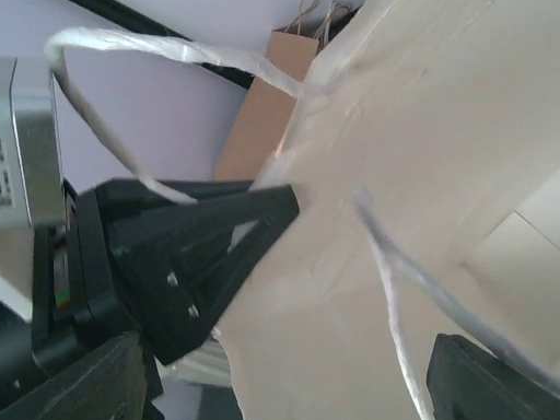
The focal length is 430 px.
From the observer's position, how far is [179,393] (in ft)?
2.631

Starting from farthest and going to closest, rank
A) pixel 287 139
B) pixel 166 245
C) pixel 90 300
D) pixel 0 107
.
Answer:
pixel 287 139 → pixel 166 245 → pixel 90 300 → pixel 0 107

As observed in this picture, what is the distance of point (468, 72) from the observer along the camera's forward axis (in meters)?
0.197

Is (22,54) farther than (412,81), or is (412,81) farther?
(22,54)

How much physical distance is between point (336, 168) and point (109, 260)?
0.107m

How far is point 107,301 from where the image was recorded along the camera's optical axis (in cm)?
13.0

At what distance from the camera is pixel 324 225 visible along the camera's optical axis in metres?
0.222

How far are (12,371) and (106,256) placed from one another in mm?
57

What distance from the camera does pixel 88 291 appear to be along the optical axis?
132 mm

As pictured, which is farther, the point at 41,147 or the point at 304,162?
the point at 304,162

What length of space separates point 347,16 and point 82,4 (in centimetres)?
47.9

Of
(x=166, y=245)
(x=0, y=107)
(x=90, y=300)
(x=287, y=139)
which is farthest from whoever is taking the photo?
(x=287, y=139)

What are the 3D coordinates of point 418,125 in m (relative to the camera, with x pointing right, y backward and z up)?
(0.068, -0.210, 0.042)

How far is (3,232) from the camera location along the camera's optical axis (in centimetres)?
13.3

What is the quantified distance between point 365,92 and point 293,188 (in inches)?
2.01

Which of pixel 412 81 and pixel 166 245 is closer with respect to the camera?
pixel 166 245

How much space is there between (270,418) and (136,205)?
0.407 ft

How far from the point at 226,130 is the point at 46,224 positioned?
2.720 feet

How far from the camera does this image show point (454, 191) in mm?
273

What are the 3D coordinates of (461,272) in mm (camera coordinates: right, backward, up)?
(153, -363, -53)

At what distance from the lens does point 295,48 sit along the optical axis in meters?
0.684

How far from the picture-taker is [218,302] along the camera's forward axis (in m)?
0.182

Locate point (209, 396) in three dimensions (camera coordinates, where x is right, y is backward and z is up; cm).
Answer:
(-12.1, -72.9, -31.9)
